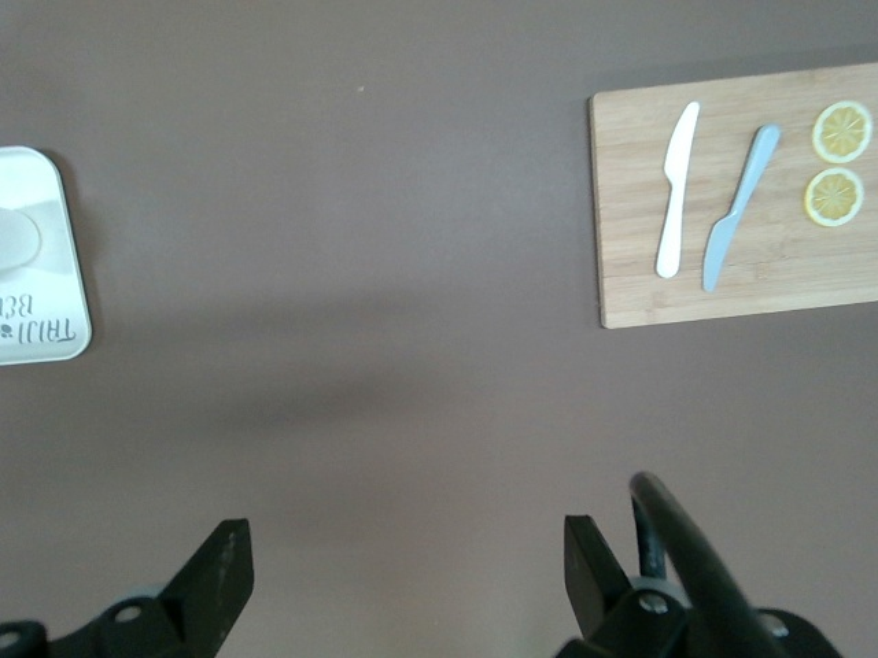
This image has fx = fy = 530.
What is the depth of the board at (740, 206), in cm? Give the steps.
Actual size ≈ 23.8 cm
Opposite edges: (728, 79), (751, 312)
Size in the image = √((751 - 728)² + (312 - 79)²) = 234 px
Depth = focal length · actual size / size in the image = 530 · 23.8 / 234 = 53.9 cm
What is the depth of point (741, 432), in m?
0.59
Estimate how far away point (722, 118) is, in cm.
52.4
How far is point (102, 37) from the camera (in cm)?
52.2
